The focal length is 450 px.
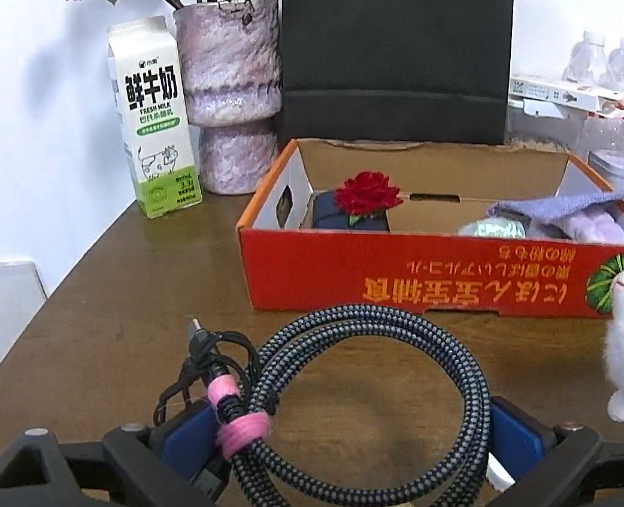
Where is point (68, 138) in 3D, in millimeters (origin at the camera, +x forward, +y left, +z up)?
(644, 403, 195)

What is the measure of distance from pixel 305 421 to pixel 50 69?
26.39 inches

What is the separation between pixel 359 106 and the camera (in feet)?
1.56

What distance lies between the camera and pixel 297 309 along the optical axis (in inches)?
13.10

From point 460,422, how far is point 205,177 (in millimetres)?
432

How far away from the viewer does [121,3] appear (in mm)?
533

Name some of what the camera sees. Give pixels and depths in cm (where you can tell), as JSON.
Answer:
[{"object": "purple knit cloth", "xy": [560, 208], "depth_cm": 32.4}, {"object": "black paper bag", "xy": [395, 38], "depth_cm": 43.7}, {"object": "red cardboard box", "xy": [416, 277], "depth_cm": 30.2}, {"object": "milk carton", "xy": [156, 121], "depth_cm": 46.4}, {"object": "coiled braided cable", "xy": [404, 325]}]

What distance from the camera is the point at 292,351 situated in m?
0.15

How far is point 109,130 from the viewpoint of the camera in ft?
2.08

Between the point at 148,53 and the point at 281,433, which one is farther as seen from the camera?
the point at 148,53

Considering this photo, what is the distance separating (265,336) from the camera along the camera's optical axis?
0.31 metres

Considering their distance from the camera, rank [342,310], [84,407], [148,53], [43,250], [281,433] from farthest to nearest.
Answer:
[43,250] → [148,53] → [84,407] → [281,433] → [342,310]

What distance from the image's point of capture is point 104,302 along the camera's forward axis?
0.37 metres

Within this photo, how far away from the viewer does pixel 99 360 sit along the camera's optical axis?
0.989 ft

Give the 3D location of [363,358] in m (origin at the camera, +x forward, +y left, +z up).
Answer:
(0.288, -0.034, -0.069)

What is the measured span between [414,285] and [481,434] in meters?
0.19

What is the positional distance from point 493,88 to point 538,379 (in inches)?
12.97

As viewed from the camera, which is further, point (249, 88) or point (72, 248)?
point (72, 248)
